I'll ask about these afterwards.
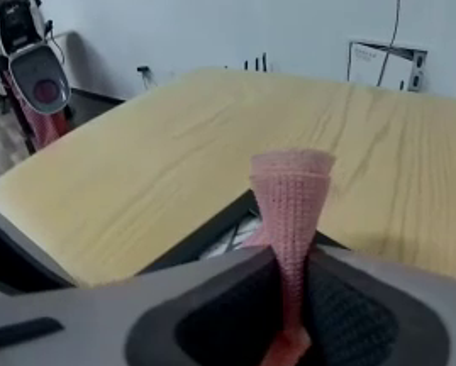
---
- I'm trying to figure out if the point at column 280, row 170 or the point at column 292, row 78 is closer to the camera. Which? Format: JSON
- {"estimate": "point at column 280, row 170"}
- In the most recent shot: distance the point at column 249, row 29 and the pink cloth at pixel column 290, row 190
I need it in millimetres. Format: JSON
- {"estimate_mm": 1209}
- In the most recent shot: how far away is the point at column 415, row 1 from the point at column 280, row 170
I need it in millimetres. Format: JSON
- {"estimate_mm": 901}
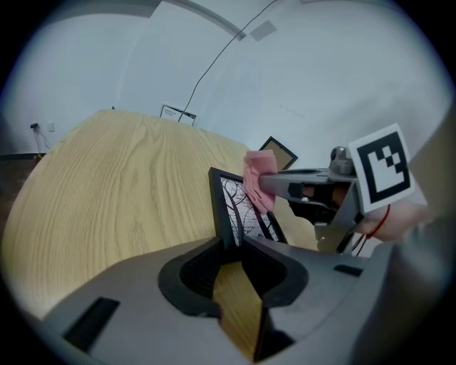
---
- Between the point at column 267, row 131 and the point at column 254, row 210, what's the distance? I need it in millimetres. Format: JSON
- {"estimate_mm": 407}
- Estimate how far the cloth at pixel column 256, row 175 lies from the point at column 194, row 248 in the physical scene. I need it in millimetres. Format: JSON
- {"estimate_mm": 138}
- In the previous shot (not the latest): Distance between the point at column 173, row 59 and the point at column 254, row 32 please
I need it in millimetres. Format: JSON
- {"estimate_mm": 651}
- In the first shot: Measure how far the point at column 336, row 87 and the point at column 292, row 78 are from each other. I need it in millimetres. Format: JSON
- {"estimate_mm": 81}
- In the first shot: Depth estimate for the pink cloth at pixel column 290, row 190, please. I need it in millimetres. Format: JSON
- {"estimate_mm": 100}
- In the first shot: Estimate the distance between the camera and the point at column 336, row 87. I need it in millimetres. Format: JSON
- {"estimate_mm": 338}
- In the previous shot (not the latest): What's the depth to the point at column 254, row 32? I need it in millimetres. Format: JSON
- {"estimate_mm": 1061}
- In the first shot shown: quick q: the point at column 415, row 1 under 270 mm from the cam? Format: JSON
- {"estimate": false}
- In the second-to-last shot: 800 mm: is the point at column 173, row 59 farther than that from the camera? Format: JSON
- {"estimate": true}
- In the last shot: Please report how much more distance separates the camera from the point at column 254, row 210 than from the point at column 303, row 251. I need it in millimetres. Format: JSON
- {"estimate_mm": 114}
